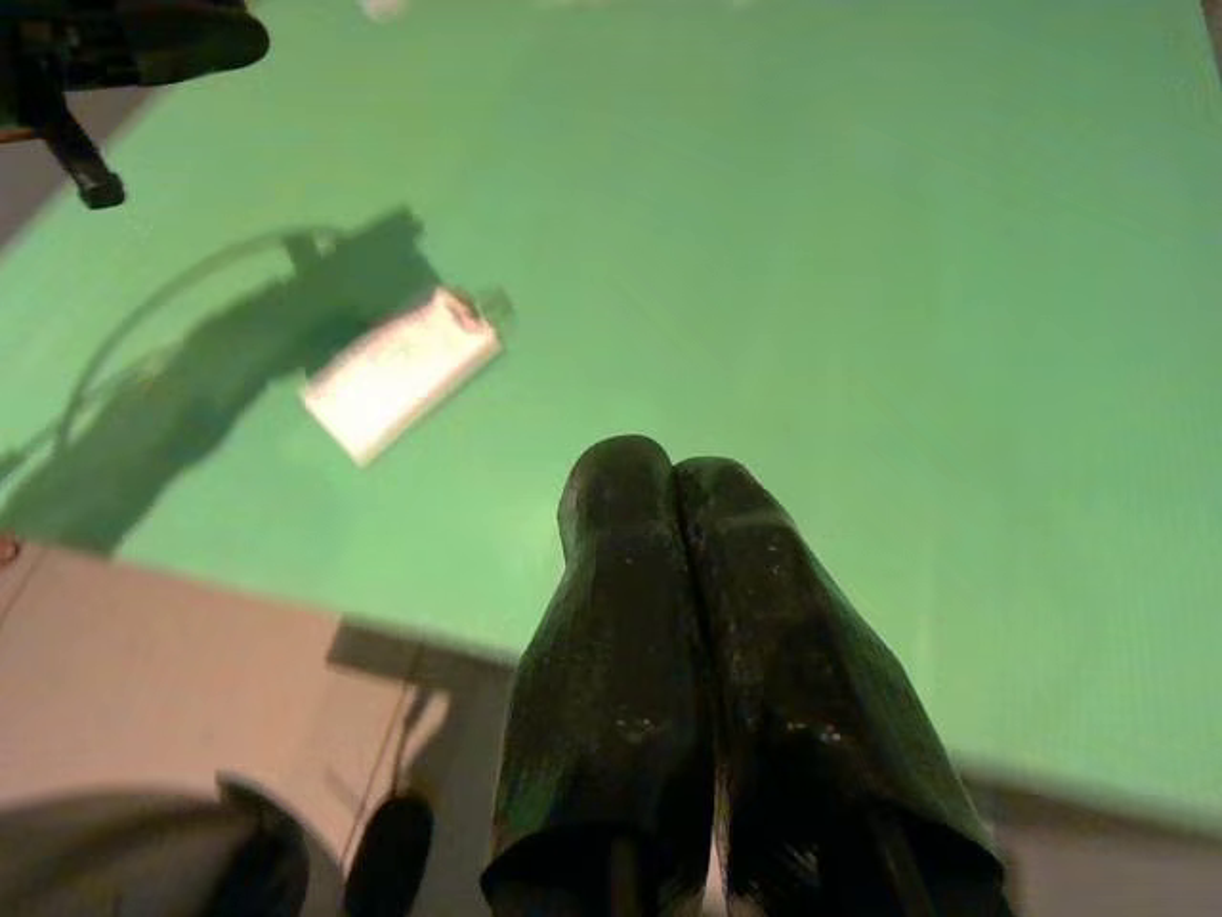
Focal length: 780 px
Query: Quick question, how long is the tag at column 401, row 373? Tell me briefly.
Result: Approximately 0.096 m.
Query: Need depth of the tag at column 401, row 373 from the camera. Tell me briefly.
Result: I'd say 0.329 m.
